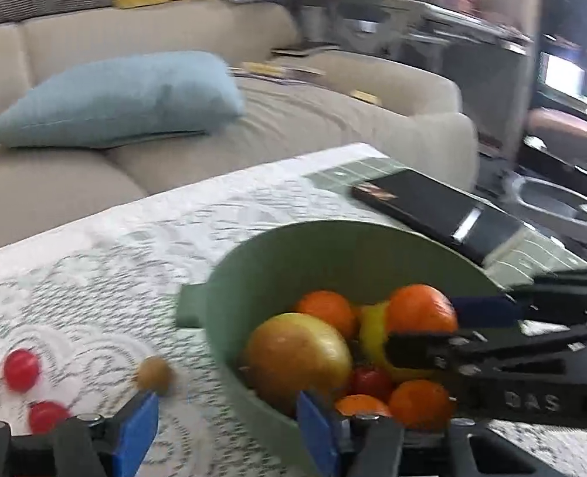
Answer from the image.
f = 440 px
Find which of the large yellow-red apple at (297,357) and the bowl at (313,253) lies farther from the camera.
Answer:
the bowl
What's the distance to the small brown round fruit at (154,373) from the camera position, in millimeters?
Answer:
approximately 263 mm
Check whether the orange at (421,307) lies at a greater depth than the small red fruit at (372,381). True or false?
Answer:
false
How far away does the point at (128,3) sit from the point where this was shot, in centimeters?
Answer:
approximately 113.1 cm
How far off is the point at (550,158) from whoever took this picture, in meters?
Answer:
approximately 1.883 m
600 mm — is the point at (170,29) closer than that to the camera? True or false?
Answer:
false
